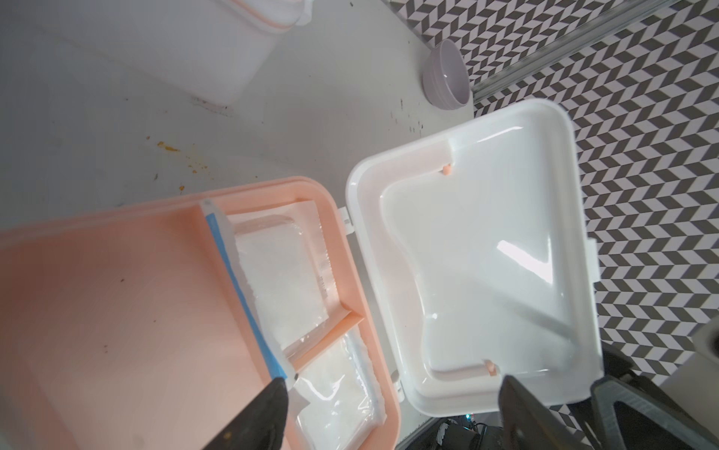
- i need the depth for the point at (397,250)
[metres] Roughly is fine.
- about 0.22 m
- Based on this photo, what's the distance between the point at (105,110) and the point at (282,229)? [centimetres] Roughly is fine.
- about 17 cm
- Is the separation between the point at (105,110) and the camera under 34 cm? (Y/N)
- Y
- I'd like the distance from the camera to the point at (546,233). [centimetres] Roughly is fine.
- about 19 cm
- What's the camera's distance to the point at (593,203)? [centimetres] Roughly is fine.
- about 57 cm
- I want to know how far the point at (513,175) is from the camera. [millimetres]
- about 188 mm
